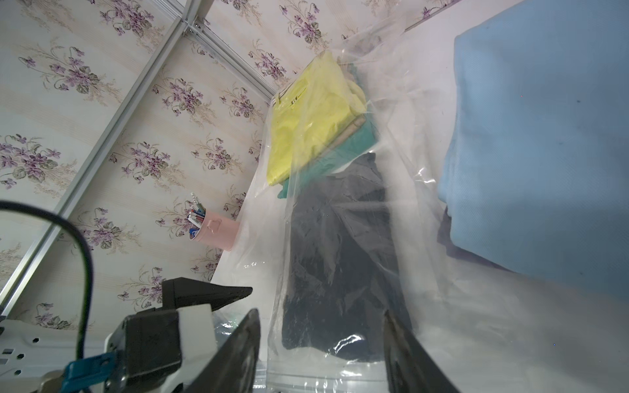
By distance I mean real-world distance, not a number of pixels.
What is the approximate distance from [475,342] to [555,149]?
0.178 metres

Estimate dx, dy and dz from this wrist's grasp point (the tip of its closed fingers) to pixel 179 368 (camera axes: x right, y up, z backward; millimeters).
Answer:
(-94, -59, -55)

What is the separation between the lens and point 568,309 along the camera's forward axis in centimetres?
18.4

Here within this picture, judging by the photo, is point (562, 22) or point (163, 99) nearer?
point (562, 22)

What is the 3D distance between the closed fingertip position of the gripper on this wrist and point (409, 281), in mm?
223

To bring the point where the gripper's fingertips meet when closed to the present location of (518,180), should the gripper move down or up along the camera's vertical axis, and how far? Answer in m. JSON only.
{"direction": "up", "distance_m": 0.062}

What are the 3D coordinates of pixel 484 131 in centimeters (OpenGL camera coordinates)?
(17.0, 6.1, -22.4)

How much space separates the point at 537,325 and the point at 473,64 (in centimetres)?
25.7

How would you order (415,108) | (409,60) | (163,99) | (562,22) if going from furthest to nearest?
(163,99) > (409,60) > (415,108) > (562,22)

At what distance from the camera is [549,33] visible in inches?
8.45

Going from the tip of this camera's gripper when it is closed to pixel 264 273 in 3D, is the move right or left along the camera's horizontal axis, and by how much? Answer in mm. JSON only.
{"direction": "left", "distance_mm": 119}

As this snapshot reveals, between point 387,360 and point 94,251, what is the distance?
0.805 metres

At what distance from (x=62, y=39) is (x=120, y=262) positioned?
0.552 meters

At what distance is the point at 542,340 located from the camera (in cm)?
18.7

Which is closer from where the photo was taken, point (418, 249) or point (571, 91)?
point (571, 91)

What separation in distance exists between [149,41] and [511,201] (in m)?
0.927

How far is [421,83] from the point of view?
39.5 cm

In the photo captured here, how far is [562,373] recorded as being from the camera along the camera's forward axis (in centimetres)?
17.3

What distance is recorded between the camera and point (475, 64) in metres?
0.255

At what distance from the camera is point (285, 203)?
55.5 cm

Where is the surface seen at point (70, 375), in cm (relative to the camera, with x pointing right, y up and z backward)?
(-16.6, -11.3, -14.9)

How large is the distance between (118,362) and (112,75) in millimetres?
754

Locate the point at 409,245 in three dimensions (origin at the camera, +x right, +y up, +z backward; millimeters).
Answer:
(125, -62, -295)

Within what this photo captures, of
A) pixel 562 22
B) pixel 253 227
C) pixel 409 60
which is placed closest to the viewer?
pixel 562 22

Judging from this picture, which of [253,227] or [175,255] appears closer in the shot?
[253,227]

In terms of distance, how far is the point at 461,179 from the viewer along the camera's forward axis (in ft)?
0.738

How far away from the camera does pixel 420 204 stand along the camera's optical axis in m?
0.306
